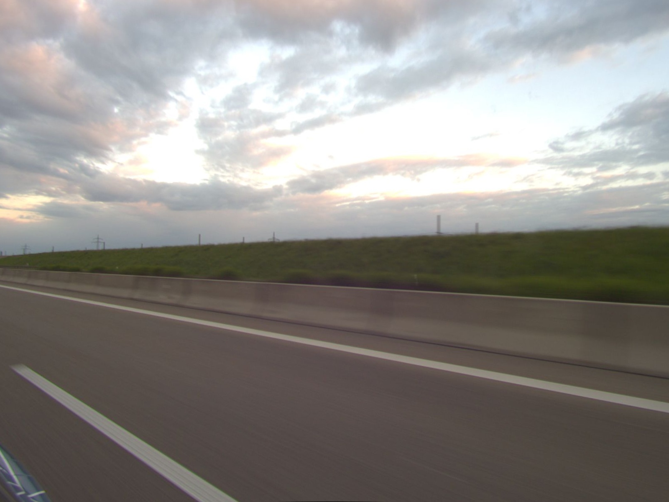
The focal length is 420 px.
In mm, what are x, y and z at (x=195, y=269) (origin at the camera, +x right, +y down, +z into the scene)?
(-18157, 2319, 54334)

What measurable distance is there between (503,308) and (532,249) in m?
25.8

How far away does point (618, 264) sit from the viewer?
81.2 feet

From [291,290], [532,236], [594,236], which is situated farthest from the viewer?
[532,236]

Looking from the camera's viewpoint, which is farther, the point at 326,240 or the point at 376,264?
the point at 326,240

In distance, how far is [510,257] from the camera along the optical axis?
96.9 ft

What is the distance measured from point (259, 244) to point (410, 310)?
47.2 m

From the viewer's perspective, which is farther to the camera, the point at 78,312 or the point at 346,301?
the point at 78,312

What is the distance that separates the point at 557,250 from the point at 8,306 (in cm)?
2973

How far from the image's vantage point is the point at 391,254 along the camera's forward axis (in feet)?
120

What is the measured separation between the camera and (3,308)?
13.2 m

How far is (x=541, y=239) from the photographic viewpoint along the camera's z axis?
30.3 m

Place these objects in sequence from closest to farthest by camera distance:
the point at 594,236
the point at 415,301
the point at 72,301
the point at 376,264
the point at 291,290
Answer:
the point at 415,301 → the point at 291,290 → the point at 72,301 → the point at 594,236 → the point at 376,264

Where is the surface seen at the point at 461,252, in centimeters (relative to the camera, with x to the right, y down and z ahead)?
(993, 14, 3258)

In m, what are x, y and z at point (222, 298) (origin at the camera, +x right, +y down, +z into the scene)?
(-2.97, 1.23, 11.02)

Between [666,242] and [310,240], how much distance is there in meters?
32.0

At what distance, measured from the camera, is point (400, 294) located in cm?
746

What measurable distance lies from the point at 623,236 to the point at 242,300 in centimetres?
2671

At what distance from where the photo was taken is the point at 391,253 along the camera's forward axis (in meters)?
36.8

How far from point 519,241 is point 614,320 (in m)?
27.7

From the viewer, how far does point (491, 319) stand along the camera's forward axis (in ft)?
20.9

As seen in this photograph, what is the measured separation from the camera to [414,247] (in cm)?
3634

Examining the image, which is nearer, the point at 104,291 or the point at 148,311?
the point at 148,311
